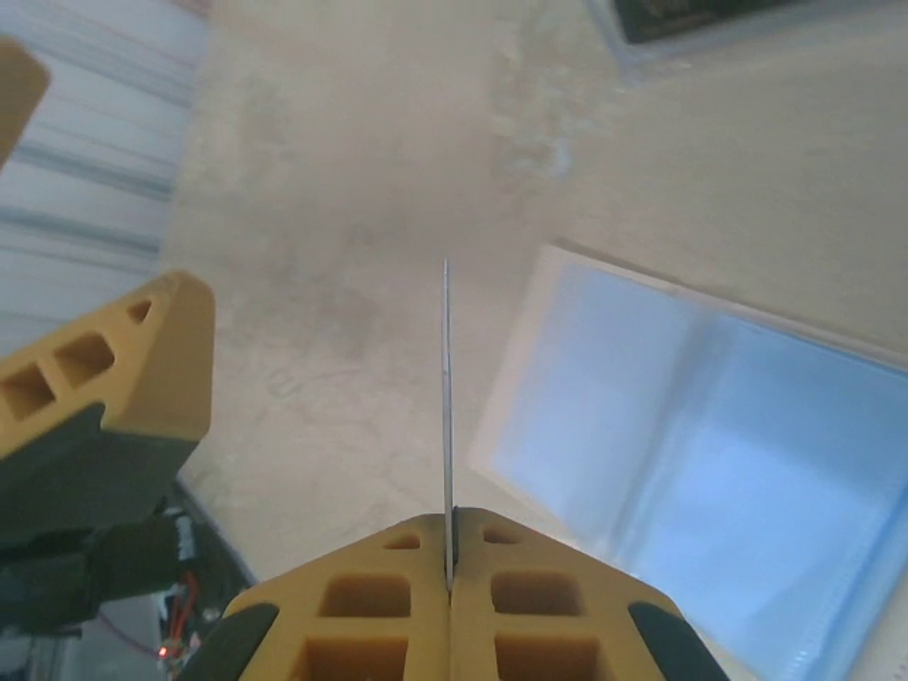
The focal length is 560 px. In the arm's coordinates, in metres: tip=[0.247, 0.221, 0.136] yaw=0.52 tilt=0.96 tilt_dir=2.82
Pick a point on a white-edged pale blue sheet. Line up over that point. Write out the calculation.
White-edged pale blue sheet: at (710, 470)
Spot straight below the gripper: (718, 494)
Error right in the picture ≈ -0.003 m
Error up in the picture ≈ 0.007 m
Picture right, in the arm's axes = (cos(yaw), sin(yaw)) = (cos(0.52), sin(0.52)) = (0.868, 0.497)
Picture up, in the arm's axes = (-sin(yaw), cos(yaw)) = (-0.497, 0.868)
Move = error right × picture right + error up × picture up = -0.003 × (0.868, 0.497) + 0.007 × (-0.497, 0.868) = (-0.006, 0.005) m
New position = tip + move = (0.247, 0.221) + (-0.006, 0.005) = (0.241, 0.226) m
Distance to move = √((-0.006)² + 0.005²) = 0.008 m
Lined up already (within 0.02 m)? 0.008 < 0.02, so yes
